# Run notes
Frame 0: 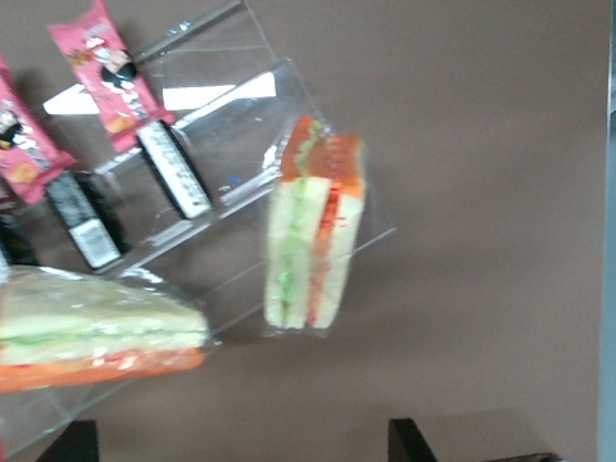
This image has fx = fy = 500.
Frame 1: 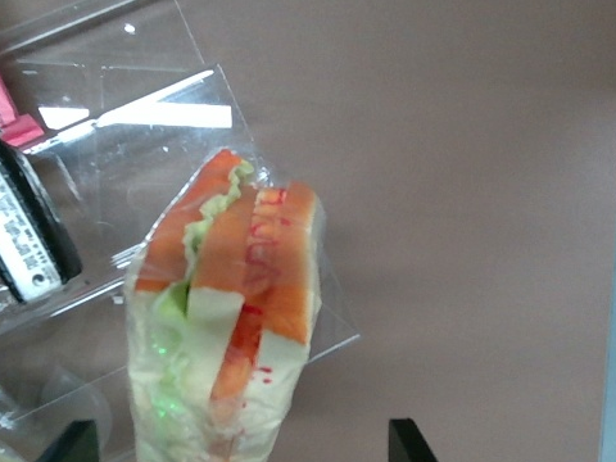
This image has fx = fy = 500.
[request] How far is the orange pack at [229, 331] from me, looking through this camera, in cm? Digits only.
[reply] 14.2
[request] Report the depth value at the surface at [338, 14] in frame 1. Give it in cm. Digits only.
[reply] 38.0
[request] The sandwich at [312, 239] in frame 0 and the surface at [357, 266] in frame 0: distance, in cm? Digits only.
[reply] 25.4
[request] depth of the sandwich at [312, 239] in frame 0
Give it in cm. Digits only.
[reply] 27.9
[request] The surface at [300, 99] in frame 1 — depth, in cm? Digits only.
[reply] 37.6
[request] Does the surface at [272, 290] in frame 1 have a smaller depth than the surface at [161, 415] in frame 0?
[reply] yes
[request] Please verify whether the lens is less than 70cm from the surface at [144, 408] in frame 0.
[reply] yes
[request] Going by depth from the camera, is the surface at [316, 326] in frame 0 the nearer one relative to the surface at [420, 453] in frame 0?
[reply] no
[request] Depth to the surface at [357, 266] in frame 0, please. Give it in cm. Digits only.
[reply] 52.6
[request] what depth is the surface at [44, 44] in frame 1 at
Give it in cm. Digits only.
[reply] 33.5
